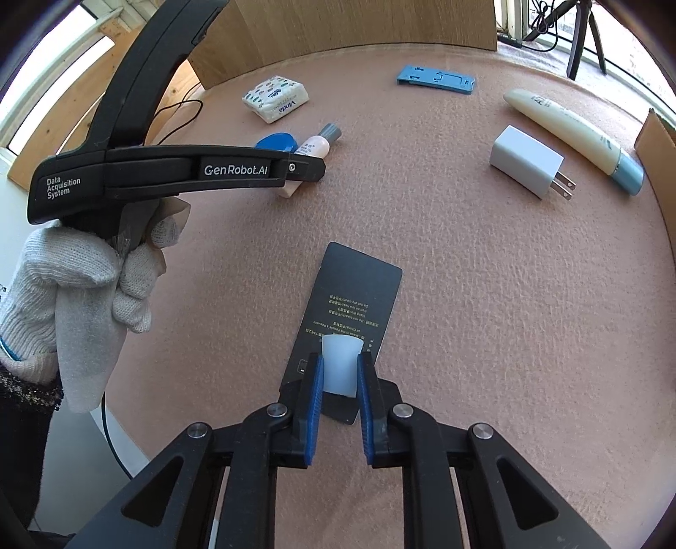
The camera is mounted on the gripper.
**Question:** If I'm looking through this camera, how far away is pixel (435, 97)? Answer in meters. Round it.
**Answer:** The depth is 0.18 meters.

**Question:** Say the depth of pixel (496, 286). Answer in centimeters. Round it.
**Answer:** 13 centimeters or so.

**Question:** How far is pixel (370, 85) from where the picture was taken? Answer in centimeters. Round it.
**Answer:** 21 centimeters.

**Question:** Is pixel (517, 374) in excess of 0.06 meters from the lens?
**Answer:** yes

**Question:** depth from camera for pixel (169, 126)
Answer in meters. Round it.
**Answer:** That's 0.37 meters.

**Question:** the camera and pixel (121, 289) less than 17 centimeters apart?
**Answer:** yes

